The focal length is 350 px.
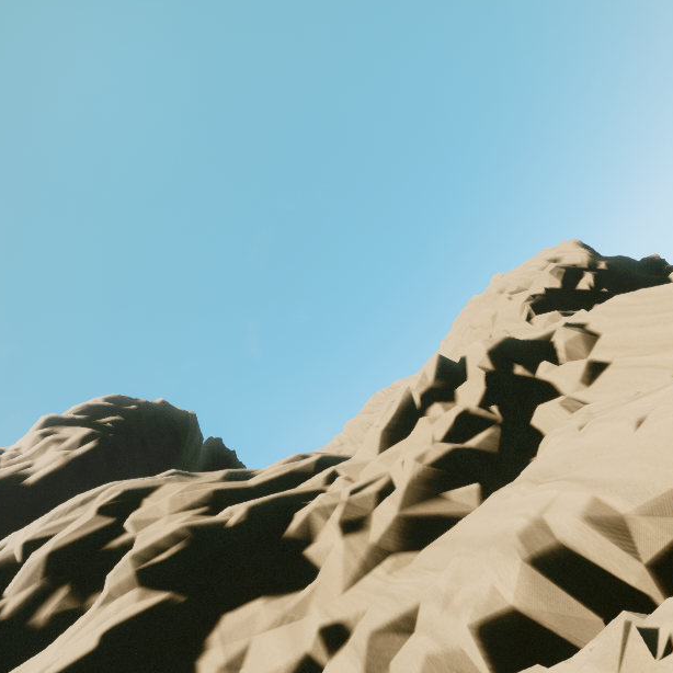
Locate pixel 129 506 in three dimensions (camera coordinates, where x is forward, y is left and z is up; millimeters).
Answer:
(12482, 7351, -6106)

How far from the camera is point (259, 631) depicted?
305 inches

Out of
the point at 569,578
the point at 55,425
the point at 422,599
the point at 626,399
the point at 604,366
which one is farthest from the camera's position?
the point at 55,425

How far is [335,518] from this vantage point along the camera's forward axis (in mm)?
9387

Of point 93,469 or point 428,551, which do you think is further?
point 93,469

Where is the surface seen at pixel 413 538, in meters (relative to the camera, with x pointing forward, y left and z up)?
(8.68, -1.94, -5.07)

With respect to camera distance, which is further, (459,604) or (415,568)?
(415,568)

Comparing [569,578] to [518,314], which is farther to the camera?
[518,314]

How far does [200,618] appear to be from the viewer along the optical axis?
28.0 ft

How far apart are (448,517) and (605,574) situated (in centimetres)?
403

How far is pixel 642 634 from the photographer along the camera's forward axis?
3815mm

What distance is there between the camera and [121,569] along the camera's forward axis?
9.51 m

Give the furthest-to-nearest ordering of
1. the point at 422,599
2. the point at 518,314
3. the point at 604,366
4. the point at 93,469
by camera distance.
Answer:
the point at 93,469 > the point at 518,314 > the point at 604,366 > the point at 422,599

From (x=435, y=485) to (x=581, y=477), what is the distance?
12.7 feet

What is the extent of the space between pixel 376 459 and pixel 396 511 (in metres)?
2.93

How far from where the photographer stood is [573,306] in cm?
1779

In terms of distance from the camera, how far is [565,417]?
1033 cm

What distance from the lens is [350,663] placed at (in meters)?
6.13

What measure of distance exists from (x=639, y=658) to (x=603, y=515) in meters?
2.38

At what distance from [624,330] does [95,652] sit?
17.1 meters

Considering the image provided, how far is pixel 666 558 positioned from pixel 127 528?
45.3ft

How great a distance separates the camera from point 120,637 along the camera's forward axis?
819 centimetres

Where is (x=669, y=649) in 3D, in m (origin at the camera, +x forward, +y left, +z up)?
(3.40, -3.28, -3.09)
